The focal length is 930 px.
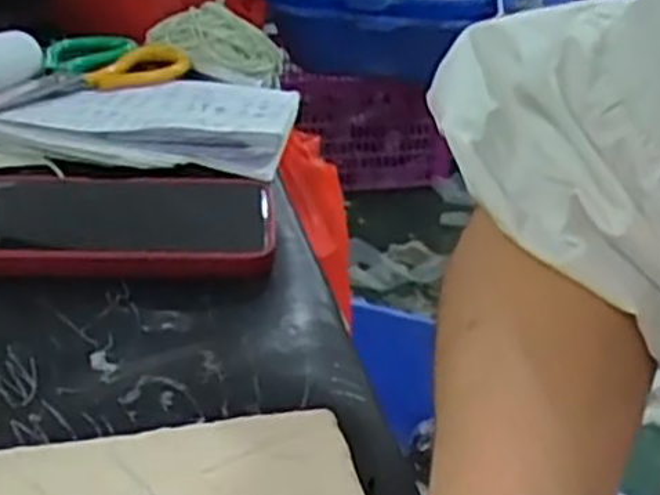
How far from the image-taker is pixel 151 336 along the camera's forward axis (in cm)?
41.5

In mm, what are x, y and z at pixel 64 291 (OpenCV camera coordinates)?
(-127, 21, 442)

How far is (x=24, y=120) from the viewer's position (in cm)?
55.9

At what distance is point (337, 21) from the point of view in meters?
1.981

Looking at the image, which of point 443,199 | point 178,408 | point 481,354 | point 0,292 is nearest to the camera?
point 481,354

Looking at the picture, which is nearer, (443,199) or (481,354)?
(481,354)

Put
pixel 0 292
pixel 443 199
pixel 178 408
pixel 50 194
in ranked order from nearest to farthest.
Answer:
pixel 178 408 → pixel 0 292 → pixel 50 194 → pixel 443 199

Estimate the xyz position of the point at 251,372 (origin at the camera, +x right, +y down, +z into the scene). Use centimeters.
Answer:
(-3.3, 5.2, 39.1)

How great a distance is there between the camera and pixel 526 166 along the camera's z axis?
322mm

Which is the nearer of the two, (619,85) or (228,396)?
(619,85)

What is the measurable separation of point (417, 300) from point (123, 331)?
149.5cm

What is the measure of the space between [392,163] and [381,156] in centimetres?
3.7

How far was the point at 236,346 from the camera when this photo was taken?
0.405 m

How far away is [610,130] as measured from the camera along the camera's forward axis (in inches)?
11.43

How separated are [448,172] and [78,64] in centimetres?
183.6

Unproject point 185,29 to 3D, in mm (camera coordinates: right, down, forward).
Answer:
(-115, -173, 730)

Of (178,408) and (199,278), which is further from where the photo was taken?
(199,278)

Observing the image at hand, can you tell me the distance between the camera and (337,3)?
201.1 cm

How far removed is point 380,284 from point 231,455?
163.4 cm

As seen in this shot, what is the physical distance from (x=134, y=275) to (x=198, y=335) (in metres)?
0.056

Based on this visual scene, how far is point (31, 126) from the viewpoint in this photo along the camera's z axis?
21.97 inches

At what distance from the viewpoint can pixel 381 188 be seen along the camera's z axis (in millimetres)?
2405

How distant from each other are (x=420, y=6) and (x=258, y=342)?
1767 millimetres
